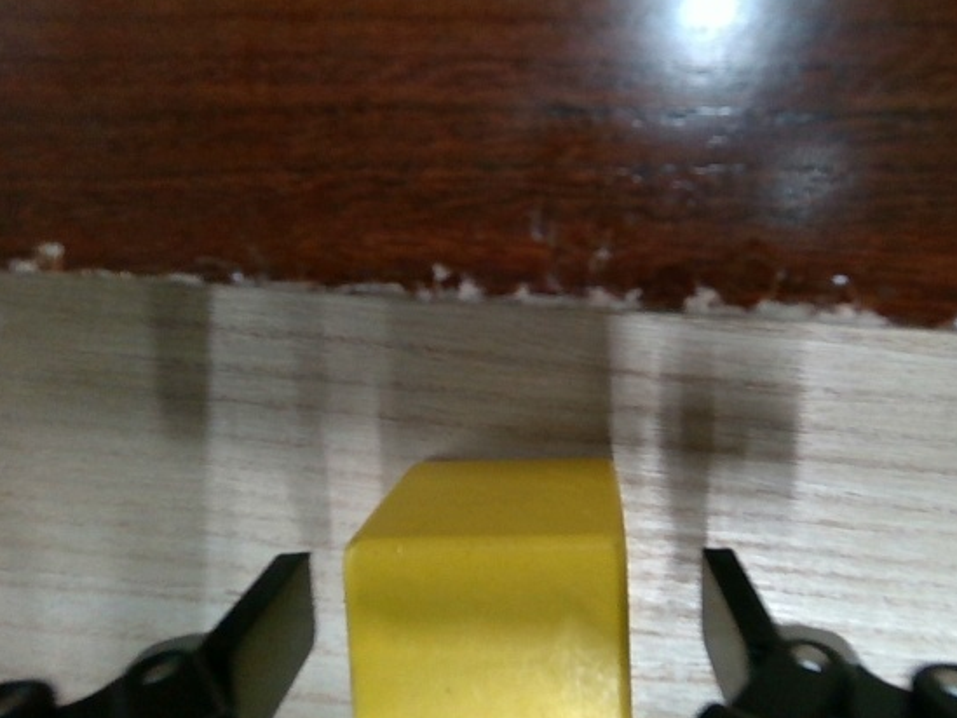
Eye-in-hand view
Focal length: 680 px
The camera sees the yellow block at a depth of 11 cm.
